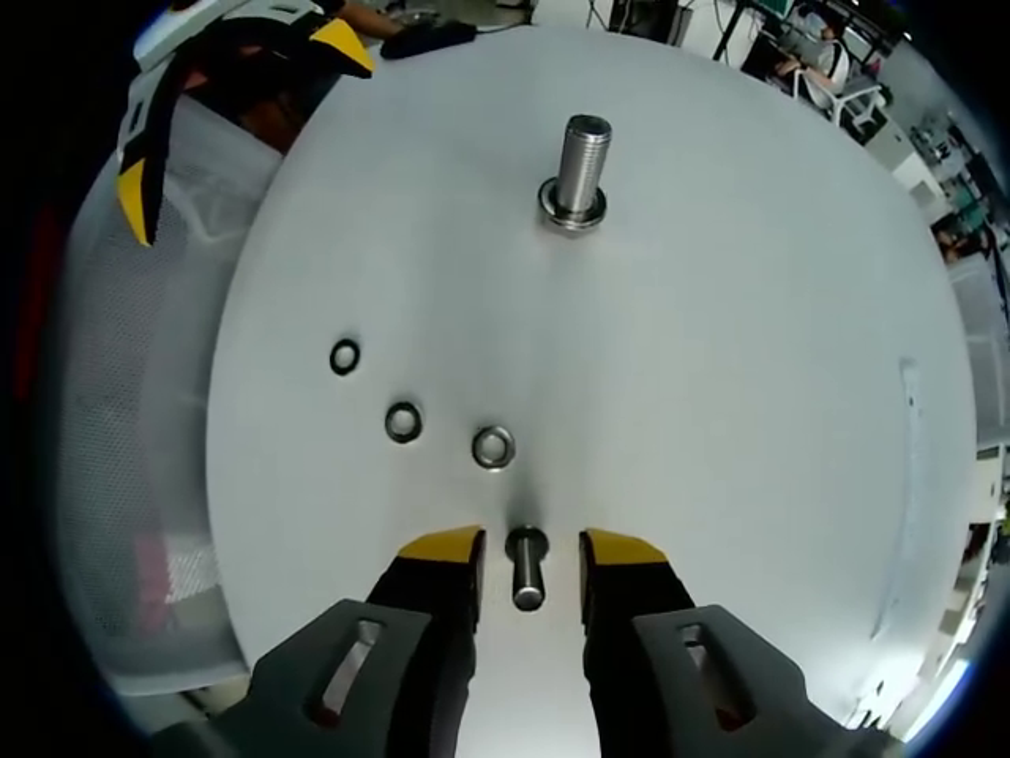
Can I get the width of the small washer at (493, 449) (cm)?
1.8cm
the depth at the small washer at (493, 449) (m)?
0.143m
